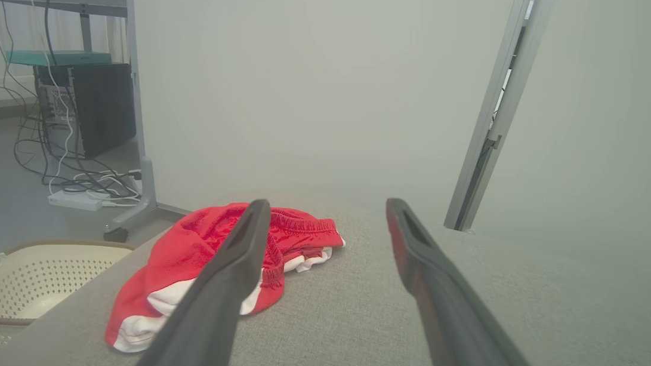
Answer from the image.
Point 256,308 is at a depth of 27.7 centimeters.
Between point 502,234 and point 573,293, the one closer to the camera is point 573,293.
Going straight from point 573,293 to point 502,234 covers 43.0 centimeters.
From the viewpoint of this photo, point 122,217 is 98.0 centimeters away.
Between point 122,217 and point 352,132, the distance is 81.6 centimeters.
